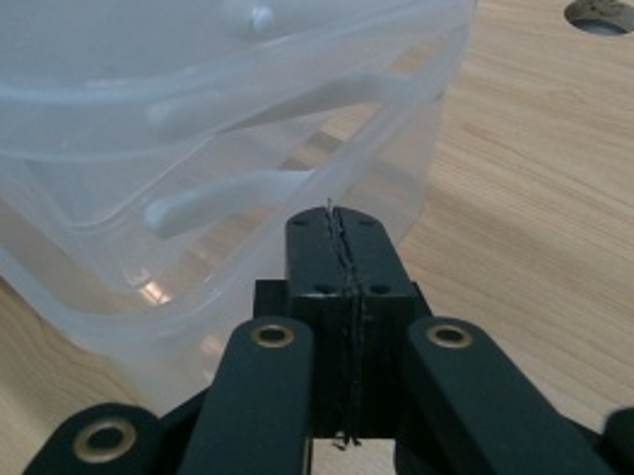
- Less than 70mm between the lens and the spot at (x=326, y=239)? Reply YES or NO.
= NO
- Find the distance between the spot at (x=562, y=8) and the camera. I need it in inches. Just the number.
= 15
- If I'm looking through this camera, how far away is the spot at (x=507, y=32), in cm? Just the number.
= 37
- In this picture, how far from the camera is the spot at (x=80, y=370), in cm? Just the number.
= 23
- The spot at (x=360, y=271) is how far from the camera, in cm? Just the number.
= 9
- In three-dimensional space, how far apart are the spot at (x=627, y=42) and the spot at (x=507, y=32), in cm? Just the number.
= 8
